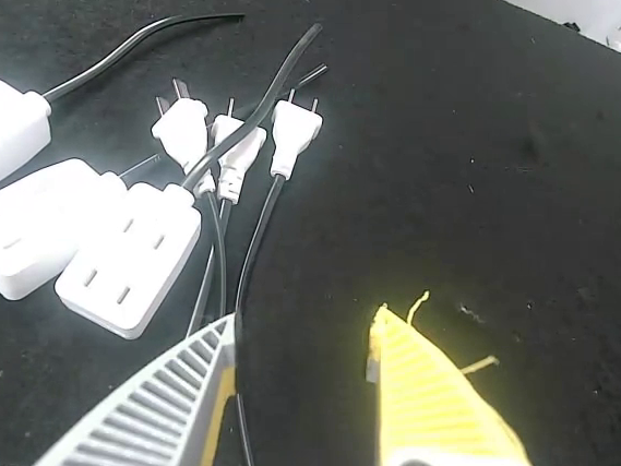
What is the depth value of the spot at pixel 75,205?
a. 353 mm b. 169 mm c. 244 mm
-> b
What's the range from the camera to the spot at pixel 274,366?
a. 184 mm b. 800 mm c. 490 mm d. 300 mm
-> a
How far does the spot at pixel 309,370 lie from the point of view of this shot?
a. 52 mm b. 355 mm c. 99 mm d. 188 mm
-> d
Looking at this photo, what's the depth of the spot at pixel 83,133?
a. 205 mm b. 352 mm
-> a
Compute the depth of the spot at pixel 589,349 in camera coordinates.
a. 103 mm b. 235 mm c. 155 mm
-> b
Which is farther from the spot the photo was taken from, the spot at pixel 318,22 or the spot at pixel 261,150?
a. the spot at pixel 318,22 b. the spot at pixel 261,150
-> a
Give an estimate of the distance between the spot at pixel 83,133 and the spot at pixel 274,366.
a. 272 mm b. 124 mm c. 597 mm
-> b
